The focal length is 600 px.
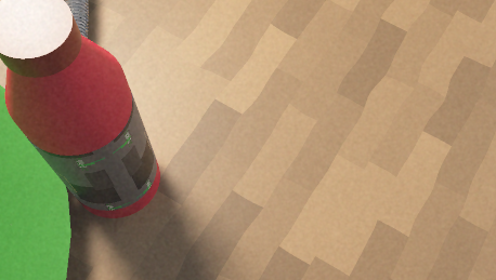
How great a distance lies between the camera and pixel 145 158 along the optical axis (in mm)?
325

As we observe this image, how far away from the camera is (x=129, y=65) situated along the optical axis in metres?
0.403

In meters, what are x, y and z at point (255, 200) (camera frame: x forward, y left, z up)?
(0.363, -0.005, -0.037)

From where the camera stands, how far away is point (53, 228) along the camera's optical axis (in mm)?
335

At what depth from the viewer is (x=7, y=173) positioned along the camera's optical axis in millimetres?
357

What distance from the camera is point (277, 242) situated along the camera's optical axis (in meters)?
0.352

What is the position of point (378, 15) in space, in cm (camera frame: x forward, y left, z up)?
(42.0, -9.3, 8.9)

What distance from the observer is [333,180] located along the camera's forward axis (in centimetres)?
36.8

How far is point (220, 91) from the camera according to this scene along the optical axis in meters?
0.394

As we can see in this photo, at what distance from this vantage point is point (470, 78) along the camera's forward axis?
399mm

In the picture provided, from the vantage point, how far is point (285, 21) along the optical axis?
41.8cm

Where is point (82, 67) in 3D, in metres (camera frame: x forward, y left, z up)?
(0.244, 0.065, 0.028)

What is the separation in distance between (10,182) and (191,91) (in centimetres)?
11.8
